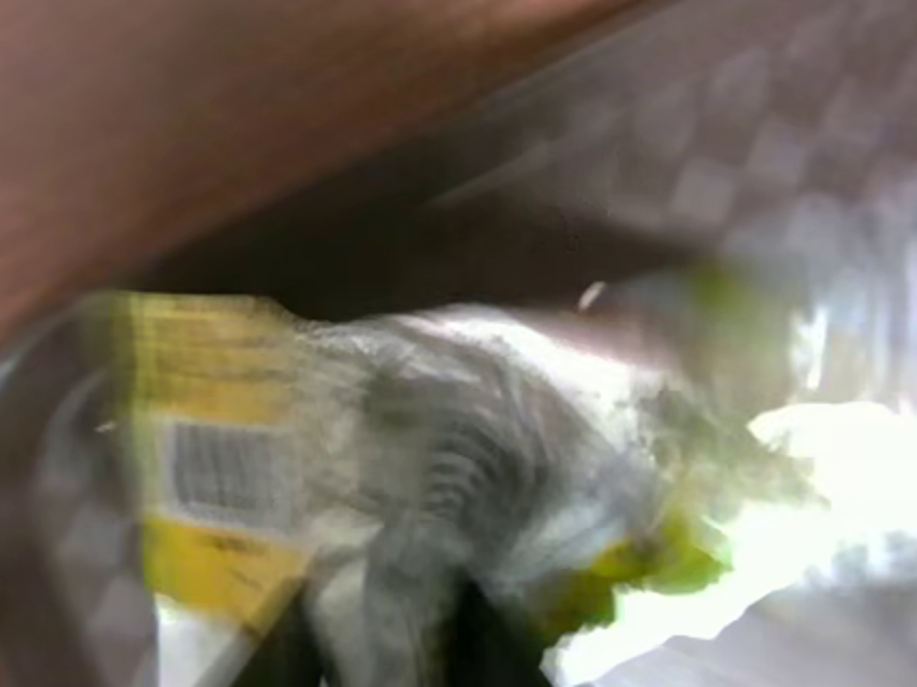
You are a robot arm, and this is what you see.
| fingertip-to-crumpled green-yellow snack wrapper located at (x=630, y=576) distance | 49 mm |
